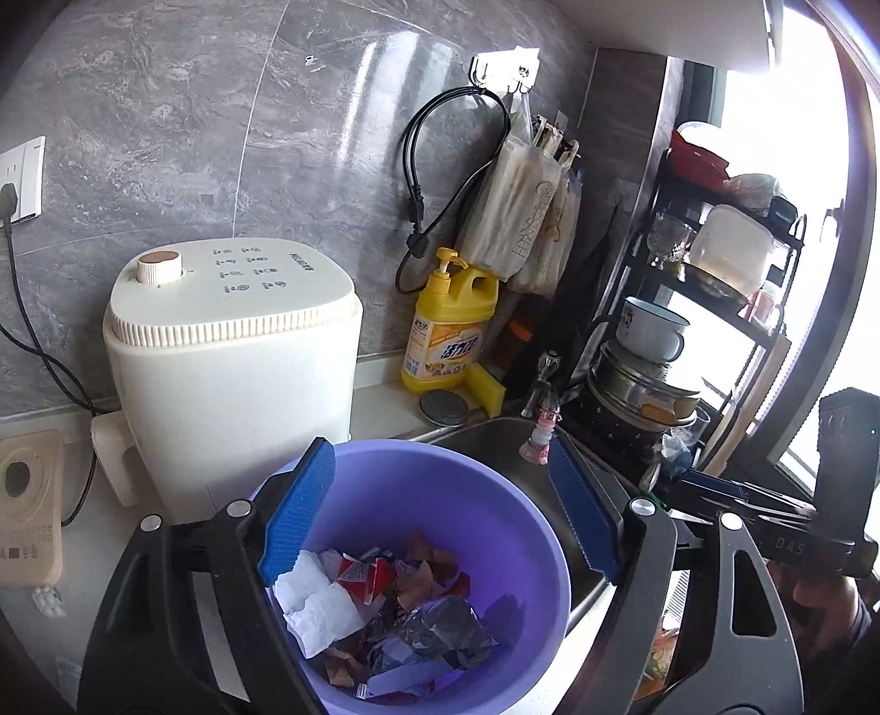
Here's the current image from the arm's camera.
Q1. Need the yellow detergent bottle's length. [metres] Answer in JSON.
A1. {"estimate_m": 0.215}

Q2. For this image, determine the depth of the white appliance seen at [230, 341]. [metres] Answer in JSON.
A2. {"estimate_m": 0.159}

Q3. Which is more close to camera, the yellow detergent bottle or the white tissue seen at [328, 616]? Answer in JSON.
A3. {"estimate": "white tissue"}

